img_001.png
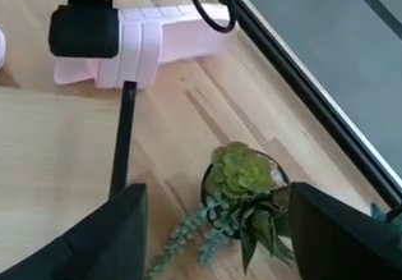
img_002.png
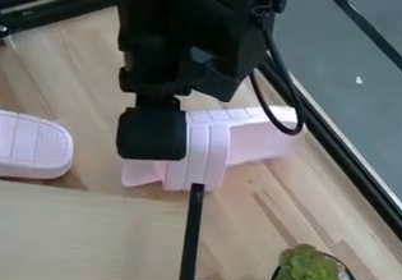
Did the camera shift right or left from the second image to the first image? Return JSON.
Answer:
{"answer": "right"}
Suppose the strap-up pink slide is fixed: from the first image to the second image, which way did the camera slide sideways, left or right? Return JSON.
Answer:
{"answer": "left"}
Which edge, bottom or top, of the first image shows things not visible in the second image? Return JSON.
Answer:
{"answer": "bottom"}
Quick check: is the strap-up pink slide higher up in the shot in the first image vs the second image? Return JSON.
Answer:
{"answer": "yes"}
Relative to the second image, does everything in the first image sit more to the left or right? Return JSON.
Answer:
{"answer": "left"}
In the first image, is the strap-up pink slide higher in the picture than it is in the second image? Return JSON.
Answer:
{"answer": "yes"}
